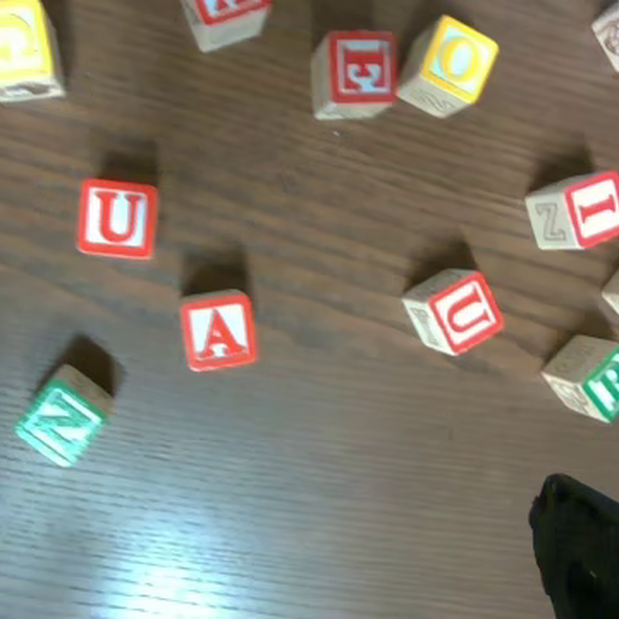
**Question:** If y counts upward from the bottom of the image, does min(y of the block near (451,59), y of the cube near (595,379)) equal the y of the block near (451,59)?
**Answer:** no

**Question:** Would sliding the block near (451,59) a little rightward in the image bring it nearer to the cube near (595,379)?
**Answer:** yes

**Question:** To drag the block near (451,59) away from the cube near (595,379), should I pull it leftward in the picture?
**Answer:** yes

